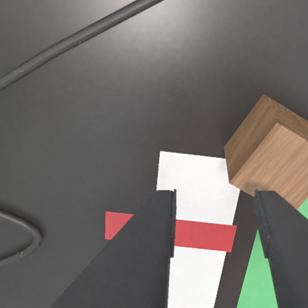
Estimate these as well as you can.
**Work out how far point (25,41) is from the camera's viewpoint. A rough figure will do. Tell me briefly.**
That's 179 mm.

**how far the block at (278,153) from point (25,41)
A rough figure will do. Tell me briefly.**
I get 126 mm.

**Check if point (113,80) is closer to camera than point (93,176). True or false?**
true

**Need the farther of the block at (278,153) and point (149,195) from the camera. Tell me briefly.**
Point (149,195) is the more distant one.

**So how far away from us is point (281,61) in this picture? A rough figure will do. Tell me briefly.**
It's 170 mm away.

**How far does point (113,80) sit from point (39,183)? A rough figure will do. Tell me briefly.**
That's roughly 77 mm.

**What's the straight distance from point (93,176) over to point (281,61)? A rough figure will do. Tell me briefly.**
~116 mm

